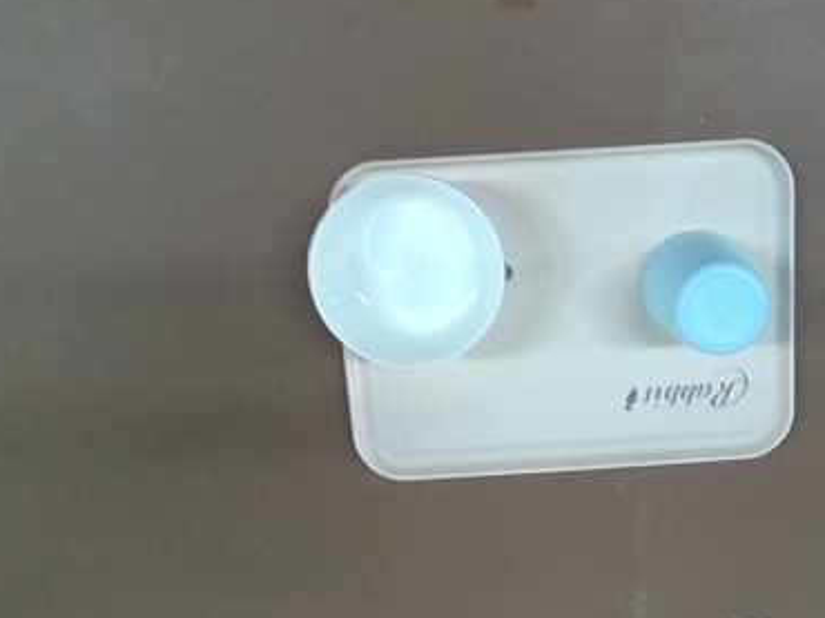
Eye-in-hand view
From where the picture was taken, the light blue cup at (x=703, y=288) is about 50.2 centimeters away.
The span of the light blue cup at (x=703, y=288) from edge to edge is 6.3 centimeters.
